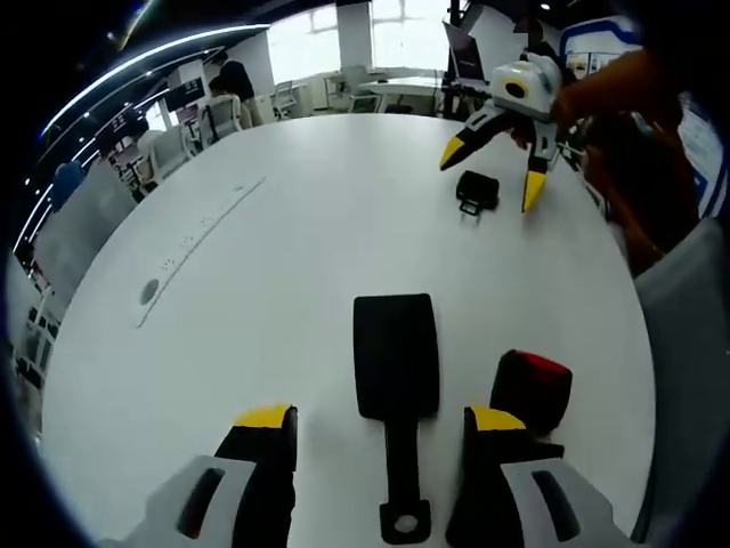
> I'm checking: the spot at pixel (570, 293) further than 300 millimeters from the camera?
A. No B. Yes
A. No
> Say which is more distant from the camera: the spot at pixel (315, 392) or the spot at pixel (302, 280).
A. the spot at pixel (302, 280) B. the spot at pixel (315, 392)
A. the spot at pixel (302, 280)
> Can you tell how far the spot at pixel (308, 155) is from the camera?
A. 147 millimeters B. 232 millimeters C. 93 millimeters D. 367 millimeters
D. 367 millimeters
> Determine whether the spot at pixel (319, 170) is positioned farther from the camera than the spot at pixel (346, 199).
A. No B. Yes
B. Yes
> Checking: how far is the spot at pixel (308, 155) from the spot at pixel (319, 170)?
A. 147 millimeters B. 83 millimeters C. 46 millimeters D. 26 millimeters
B. 83 millimeters
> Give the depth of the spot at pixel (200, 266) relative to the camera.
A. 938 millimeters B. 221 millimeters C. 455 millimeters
B. 221 millimeters
